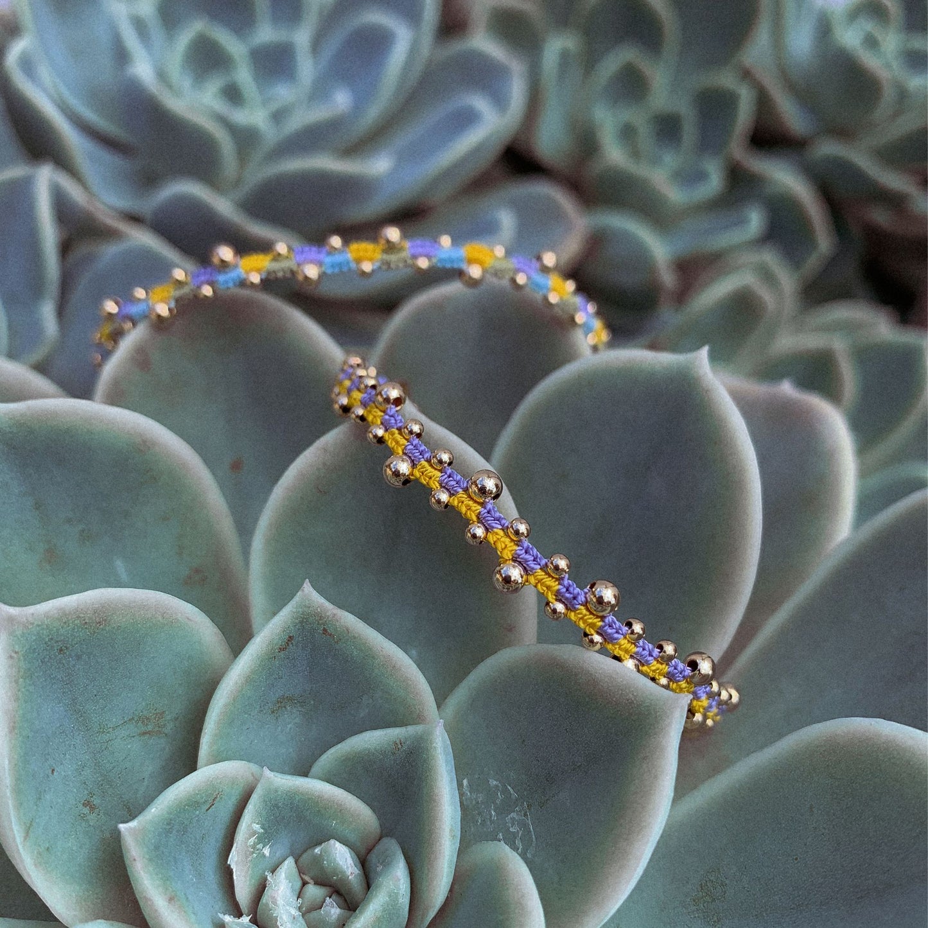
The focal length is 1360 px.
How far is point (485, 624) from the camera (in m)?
0.130
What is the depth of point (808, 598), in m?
0.134
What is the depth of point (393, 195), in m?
0.169
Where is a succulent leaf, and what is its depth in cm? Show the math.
Pixel: (642, 489)
Opposite edges: (567, 367), (729, 639)
Span in pixels = √((729 - 567)² + (639 - 367)²) = 317 px
Physical span ≈ 3.1 cm
Depth = focal length · physical span / span in pixels = 1360 · 3.1 / 317 = 13.3 cm
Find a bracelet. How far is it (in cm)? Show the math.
Pixel: (436, 467)
Opposite edges: (214, 248), (733, 708)
Span in pixels = √((733 - 214)² + (708 - 248)²) = 694 px
Physical span ≈ 6.7 cm
Depth = focal length · physical span / span in pixels = 1360 · 6.7 / 694 = 13.1 cm
